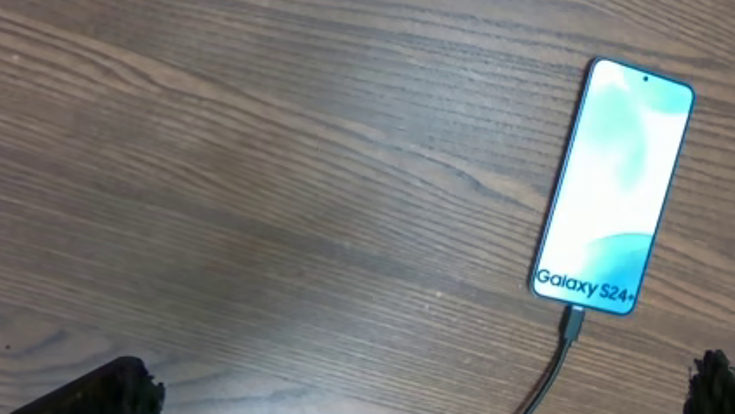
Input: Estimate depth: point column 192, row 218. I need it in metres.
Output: About 0.340 metres from the camera.
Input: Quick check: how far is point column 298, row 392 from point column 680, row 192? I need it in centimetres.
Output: Looks like 28.1 centimetres.
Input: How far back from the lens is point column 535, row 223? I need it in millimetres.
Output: Roughly 355 millimetres.
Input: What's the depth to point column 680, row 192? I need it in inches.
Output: About 14.2 inches from the camera.
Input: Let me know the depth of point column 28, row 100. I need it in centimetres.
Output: Close to 32.6 centimetres.
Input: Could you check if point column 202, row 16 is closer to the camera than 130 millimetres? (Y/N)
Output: N
